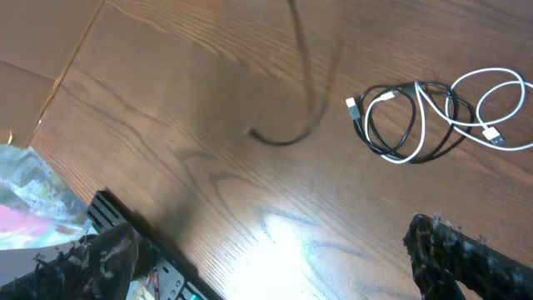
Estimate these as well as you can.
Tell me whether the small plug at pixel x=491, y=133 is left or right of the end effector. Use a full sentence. Aligning the TCP with the small plug at pixel x=491, y=133 requires a shift to the right.
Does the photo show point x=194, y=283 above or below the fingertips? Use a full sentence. Point x=194, y=283 appears below the fingertips in the photo.
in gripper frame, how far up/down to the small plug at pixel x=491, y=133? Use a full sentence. In the gripper's frame, the vertical correction needed to align with the small plug at pixel x=491, y=133 is 59 mm down.
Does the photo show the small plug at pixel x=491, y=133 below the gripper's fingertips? No.
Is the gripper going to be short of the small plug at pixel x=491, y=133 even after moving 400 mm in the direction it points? No
